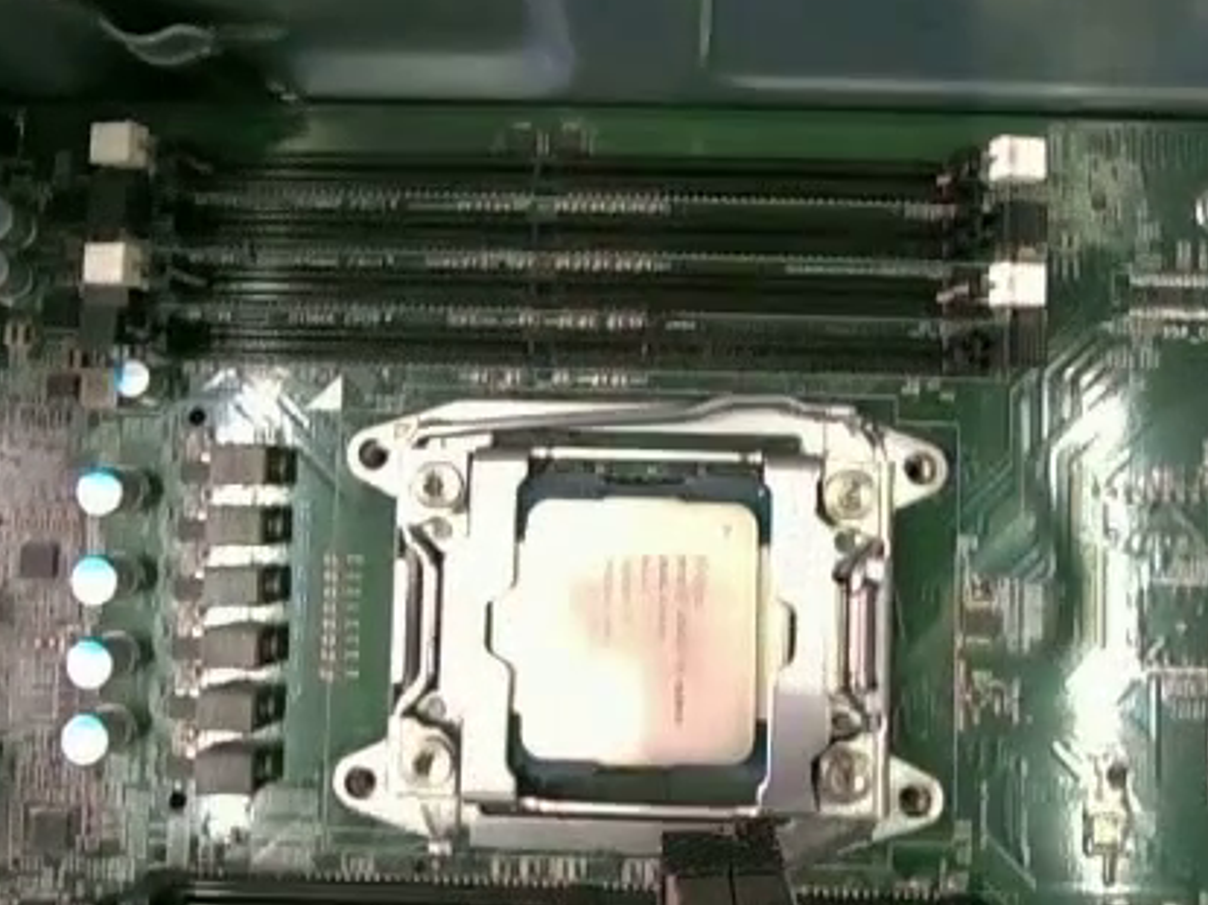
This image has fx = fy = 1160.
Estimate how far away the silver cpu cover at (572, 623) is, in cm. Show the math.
True span ≈ 8.2 cm
Endpoints: (395, 620), (888, 629)
Apparent span = √((888 − 395)² + (629 − 620)²) = 493 px
Depth = focal length × true span ÷ apparent span = 1160 × 8.2 ÷ 493 = 19.3 cm
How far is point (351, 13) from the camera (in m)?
0.18
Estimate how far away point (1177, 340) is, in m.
0.20
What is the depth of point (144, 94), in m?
0.20
